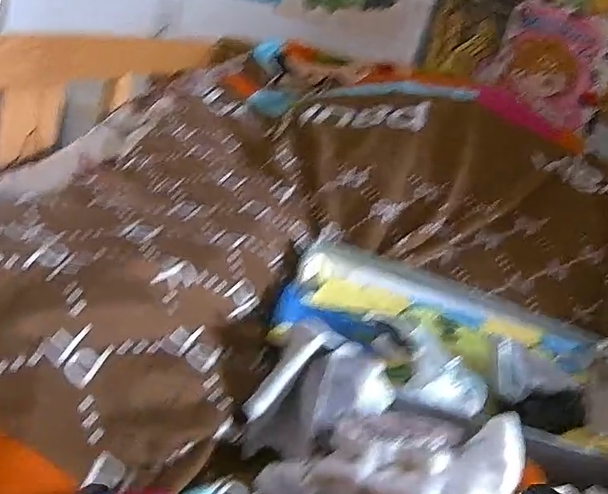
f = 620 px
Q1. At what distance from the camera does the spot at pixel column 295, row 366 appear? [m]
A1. Looks like 0.352 metres.

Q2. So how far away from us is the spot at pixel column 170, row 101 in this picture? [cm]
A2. Depth: 83.1 centimetres.

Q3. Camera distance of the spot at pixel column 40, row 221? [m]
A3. It's about 0.412 metres away.

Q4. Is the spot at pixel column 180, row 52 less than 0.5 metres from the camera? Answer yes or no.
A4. no

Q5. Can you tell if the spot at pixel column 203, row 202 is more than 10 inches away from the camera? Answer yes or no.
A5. yes

